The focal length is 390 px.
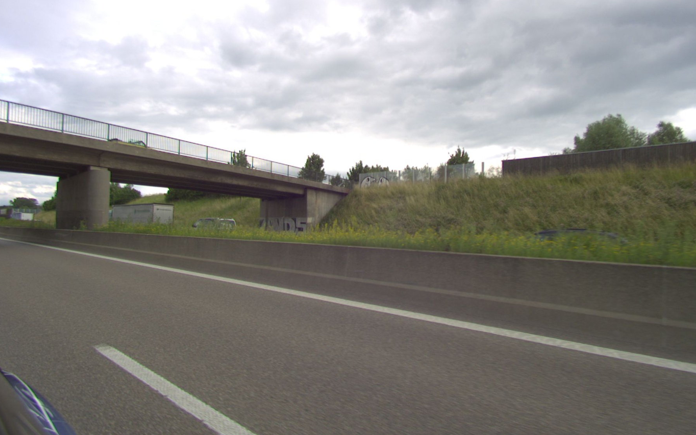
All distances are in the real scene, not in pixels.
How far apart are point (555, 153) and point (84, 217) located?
37.3m

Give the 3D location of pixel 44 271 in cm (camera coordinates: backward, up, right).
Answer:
(-1125, -151, -874)

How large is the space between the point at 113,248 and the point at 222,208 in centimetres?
5292

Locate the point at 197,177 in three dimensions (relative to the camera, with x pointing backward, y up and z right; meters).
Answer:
(-31.15, 3.09, -12.04)

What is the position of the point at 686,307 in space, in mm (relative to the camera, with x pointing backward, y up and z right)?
(-4425, -986, 3826)

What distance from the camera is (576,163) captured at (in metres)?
33.5

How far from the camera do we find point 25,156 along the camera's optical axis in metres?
21.5

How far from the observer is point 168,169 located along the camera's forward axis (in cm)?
2903

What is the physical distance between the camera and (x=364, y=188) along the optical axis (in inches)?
1856

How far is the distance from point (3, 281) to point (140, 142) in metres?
18.8

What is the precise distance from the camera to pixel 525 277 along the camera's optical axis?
5554mm

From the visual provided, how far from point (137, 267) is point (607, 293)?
12269 millimetres

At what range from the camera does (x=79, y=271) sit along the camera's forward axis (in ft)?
36.3

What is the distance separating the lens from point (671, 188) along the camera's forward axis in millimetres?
25992

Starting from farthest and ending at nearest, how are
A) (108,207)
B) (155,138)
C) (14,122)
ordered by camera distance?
1. (155,138)
2. (108,207)
3. (14,122)

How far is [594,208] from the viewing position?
90.4 ft

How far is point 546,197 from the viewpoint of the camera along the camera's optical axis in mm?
31154

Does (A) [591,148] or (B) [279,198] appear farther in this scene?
(B) [279,198]

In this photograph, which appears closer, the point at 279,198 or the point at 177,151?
the point at 177,151

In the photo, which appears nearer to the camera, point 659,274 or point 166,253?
point 659,274

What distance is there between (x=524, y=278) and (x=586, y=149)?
36006 millimetres

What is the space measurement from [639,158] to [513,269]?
107ft

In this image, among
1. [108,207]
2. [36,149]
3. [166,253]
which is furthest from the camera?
[108,207]
